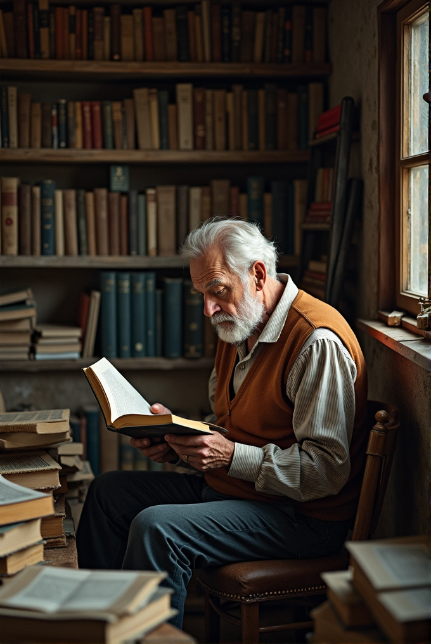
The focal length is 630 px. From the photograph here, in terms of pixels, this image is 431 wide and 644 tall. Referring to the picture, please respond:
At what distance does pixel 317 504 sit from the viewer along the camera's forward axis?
65.3 inches

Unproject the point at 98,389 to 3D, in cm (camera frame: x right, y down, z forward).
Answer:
(-31, 18, 165)

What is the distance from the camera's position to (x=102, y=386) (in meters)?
1.64

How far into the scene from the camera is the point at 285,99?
112 inches

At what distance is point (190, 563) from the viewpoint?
160 cm

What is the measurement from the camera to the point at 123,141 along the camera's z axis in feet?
9.27

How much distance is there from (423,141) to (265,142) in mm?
1069

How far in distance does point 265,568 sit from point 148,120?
2013 mm

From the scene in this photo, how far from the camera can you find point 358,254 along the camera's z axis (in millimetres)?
2402

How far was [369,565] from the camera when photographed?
911mm

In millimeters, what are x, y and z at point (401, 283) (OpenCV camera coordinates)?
(616, -129, 2076)

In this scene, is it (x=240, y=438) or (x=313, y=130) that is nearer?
(x=240, y=438)

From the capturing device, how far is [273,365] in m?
1.76

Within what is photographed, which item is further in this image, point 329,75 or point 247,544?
point 329,75

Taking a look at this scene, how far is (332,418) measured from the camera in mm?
1583

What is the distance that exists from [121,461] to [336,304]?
4.34ft

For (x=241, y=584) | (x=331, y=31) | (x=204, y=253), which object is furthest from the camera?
(x=331, y=31)

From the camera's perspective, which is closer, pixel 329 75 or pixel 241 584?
pixel 241 584

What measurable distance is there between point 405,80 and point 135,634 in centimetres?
180

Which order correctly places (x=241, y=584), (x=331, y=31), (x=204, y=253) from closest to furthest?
(x=241, y=584) → (x=204, y=253) → (x=331, y=31)

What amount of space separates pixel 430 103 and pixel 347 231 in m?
0.78

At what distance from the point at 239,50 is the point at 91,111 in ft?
2.34

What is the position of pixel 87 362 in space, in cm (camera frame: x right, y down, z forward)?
(-59, 19, 289)
